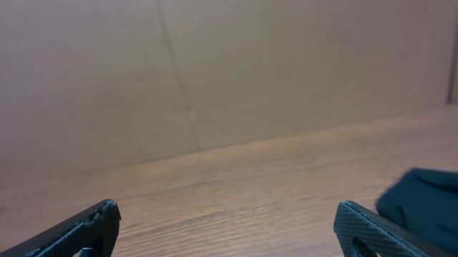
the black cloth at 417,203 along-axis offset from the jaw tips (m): 0.183
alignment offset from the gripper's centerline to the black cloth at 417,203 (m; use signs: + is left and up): (-0.270, -0.164)
